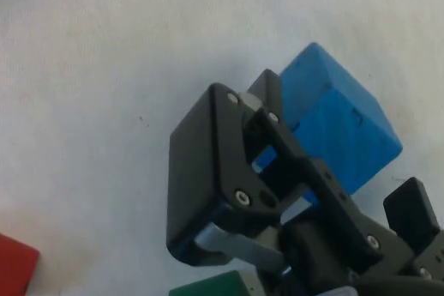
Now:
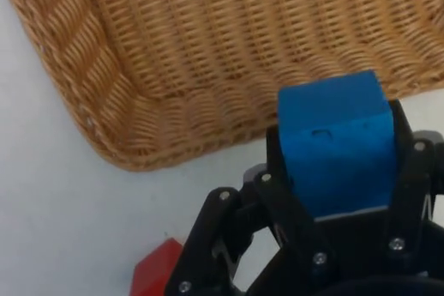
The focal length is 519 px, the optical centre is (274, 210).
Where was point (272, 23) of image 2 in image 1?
out of view
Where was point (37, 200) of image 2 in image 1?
out of view
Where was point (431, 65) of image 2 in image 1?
out of view
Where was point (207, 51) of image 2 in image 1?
out of view
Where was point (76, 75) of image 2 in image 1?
out of view
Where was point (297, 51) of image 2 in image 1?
out of view
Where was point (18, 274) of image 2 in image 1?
out of view
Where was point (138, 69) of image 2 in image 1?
out of view
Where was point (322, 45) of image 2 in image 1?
out of view
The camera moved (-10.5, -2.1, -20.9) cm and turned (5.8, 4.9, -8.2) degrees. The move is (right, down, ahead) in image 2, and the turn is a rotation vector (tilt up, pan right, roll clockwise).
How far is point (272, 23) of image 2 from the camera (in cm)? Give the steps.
In image 1: out of view, so can't triangulate
Estimated depth ≈ 37.1 cm
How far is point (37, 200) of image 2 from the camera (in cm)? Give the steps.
In image 1: out of view, so can't triangulate
Estimated depth ≈ 45.3 cm
